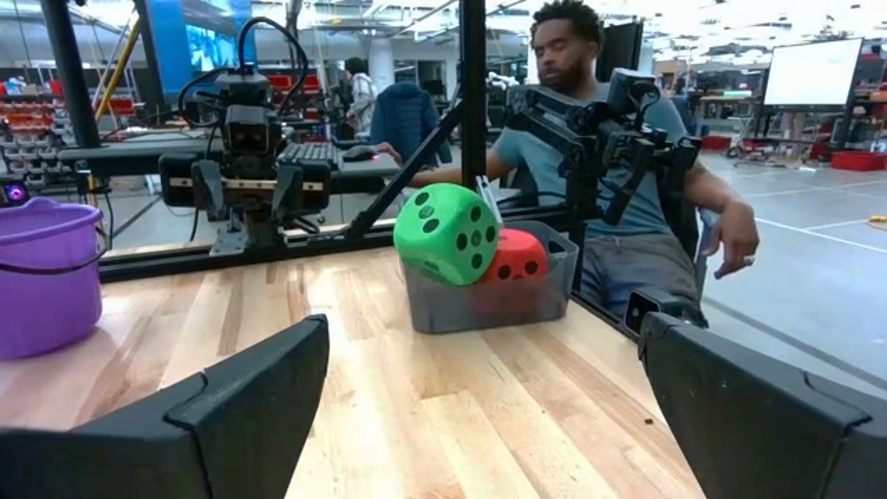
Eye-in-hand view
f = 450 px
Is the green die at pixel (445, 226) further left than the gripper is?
yes
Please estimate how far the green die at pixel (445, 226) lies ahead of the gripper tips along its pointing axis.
30.7 centimeters
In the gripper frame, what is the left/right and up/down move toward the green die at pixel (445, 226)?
left: 1.3 centimeters, down: 6.4 centimeters
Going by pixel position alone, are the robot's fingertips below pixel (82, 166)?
yes
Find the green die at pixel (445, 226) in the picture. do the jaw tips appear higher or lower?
lower
